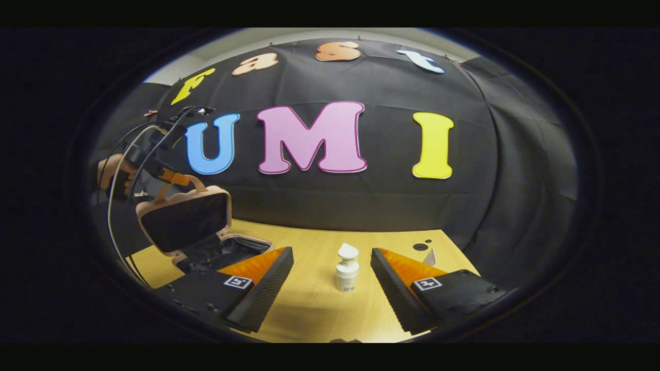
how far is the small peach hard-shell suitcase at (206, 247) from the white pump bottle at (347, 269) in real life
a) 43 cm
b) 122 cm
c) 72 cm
a)
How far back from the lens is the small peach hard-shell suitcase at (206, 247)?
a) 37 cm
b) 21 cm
a)
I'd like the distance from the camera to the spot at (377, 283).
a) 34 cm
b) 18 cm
a)
